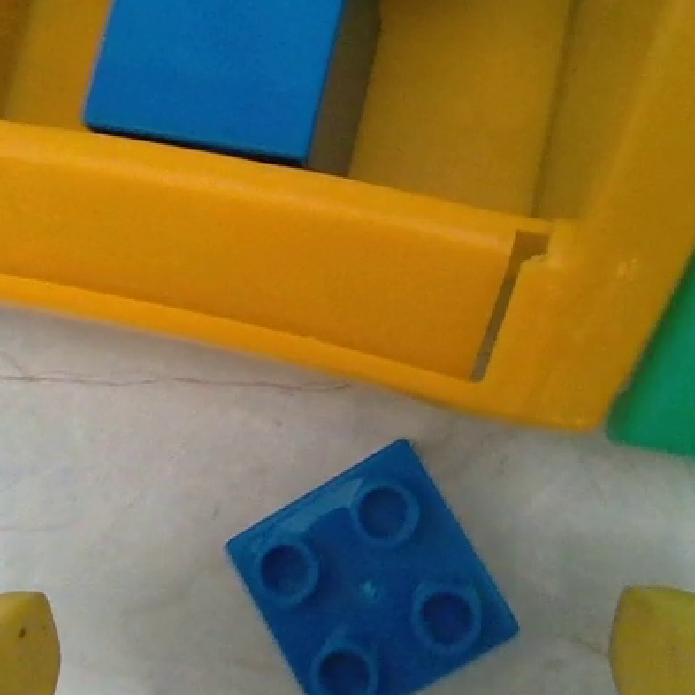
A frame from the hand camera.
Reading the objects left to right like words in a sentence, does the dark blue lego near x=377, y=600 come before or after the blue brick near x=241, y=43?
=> after
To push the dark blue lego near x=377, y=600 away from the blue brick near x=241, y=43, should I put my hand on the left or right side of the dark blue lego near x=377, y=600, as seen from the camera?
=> left
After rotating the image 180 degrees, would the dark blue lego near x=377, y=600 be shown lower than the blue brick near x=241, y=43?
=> no
